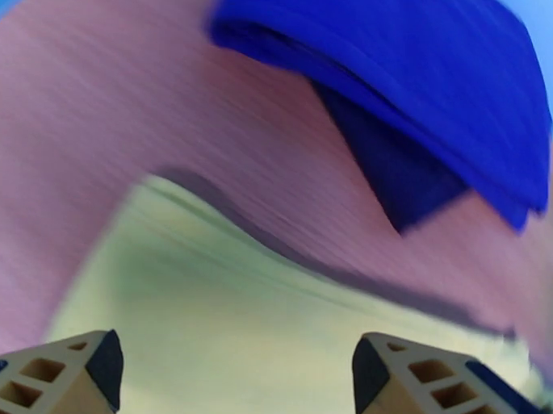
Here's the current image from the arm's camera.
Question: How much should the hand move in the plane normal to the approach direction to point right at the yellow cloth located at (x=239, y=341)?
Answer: 0.3 centimetres left, 6.8 centimetres down

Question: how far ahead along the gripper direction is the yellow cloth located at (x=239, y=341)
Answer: 5.6 centimetres

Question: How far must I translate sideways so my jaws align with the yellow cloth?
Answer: 0.3 centimetres left

